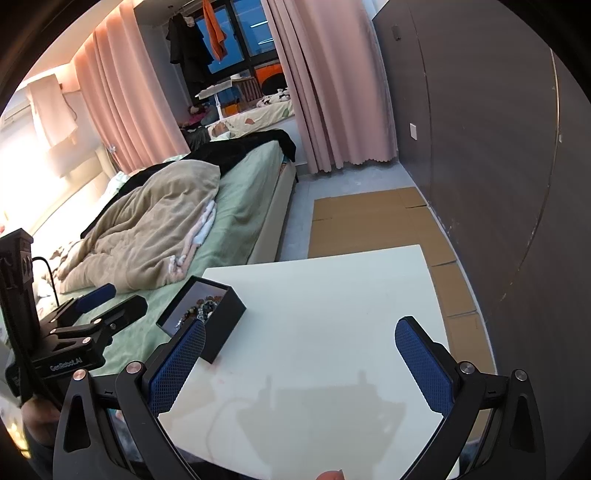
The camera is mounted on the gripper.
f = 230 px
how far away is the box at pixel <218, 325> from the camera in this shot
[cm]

about 31.2 cm

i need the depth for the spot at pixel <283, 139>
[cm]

about 127.3 cm

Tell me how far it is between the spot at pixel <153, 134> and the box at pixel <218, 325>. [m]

about 2.062 m

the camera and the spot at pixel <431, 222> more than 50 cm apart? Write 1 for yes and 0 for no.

1

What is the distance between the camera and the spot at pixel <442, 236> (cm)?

about 91.7 cm

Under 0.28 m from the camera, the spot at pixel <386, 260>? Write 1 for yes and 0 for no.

0

